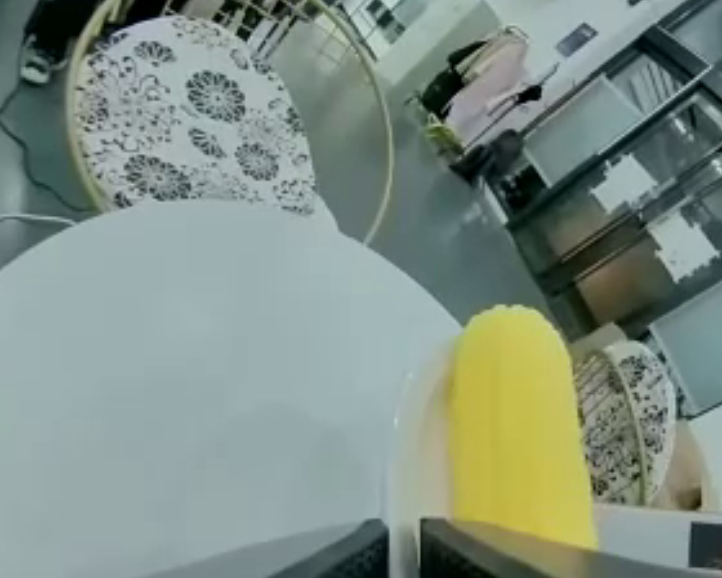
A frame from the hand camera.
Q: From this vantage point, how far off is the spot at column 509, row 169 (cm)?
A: approximately 428.9 centimetres
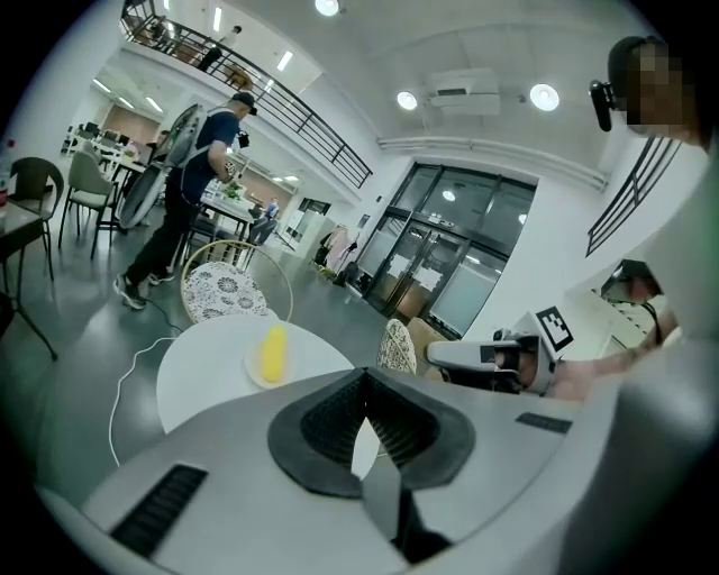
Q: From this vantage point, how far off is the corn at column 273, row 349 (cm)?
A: approximately 35.6 centimetres
